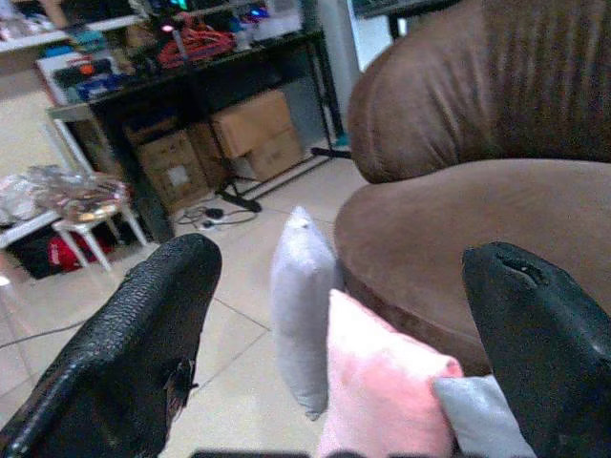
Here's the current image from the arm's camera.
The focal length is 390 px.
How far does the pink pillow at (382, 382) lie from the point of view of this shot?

52.6 cm

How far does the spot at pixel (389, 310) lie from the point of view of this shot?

62.0 cm

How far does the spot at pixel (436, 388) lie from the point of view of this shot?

46.1 cm

